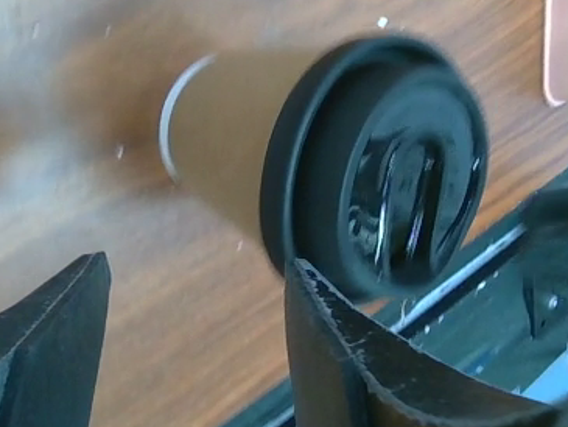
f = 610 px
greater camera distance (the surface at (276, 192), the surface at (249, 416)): The surface at (249, 416)
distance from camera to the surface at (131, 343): 26.3 centimeters
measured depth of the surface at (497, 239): 43.4 centimeters
